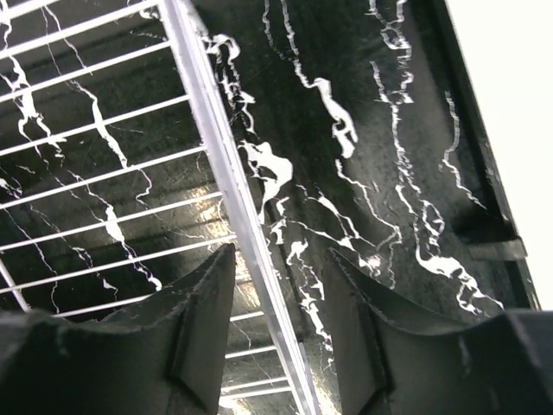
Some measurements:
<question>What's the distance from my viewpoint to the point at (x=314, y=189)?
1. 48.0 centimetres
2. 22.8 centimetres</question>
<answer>2</answer>
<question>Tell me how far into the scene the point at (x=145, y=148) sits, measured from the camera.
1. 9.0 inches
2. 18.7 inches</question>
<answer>1</answer>
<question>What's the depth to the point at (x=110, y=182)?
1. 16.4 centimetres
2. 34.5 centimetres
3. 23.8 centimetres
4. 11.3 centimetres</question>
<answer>3</answer>
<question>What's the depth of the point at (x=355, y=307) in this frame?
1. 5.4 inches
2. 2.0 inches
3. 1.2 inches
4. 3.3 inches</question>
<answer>4</answer>
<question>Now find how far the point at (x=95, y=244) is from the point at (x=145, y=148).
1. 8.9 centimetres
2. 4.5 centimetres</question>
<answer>1</answer>
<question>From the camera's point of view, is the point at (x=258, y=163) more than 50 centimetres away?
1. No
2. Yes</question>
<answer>1</answer>
